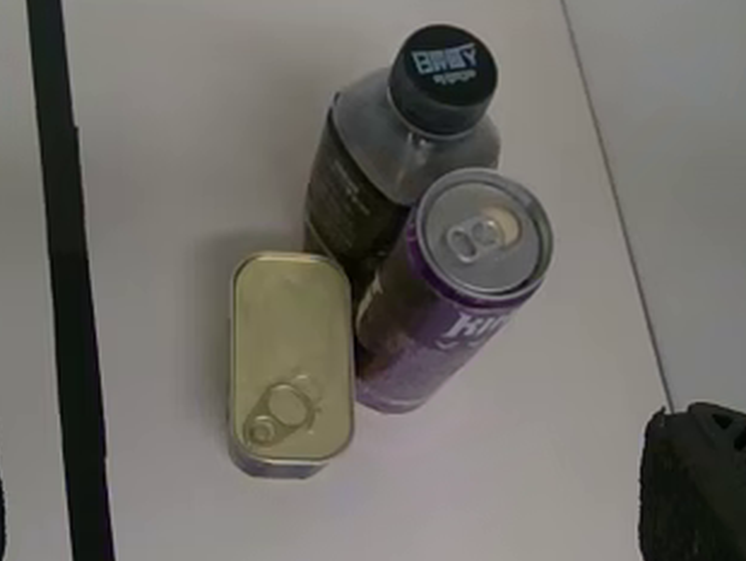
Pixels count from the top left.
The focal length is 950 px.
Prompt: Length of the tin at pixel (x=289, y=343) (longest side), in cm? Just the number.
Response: 10.0

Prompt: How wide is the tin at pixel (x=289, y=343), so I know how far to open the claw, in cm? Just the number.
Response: 5.6

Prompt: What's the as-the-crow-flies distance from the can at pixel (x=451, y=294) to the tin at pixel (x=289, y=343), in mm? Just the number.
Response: 110

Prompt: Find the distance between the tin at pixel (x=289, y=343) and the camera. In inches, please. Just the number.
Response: 17.1

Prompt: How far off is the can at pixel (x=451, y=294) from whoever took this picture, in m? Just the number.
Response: 0.350

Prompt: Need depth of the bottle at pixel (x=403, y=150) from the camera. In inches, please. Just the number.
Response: 14.9

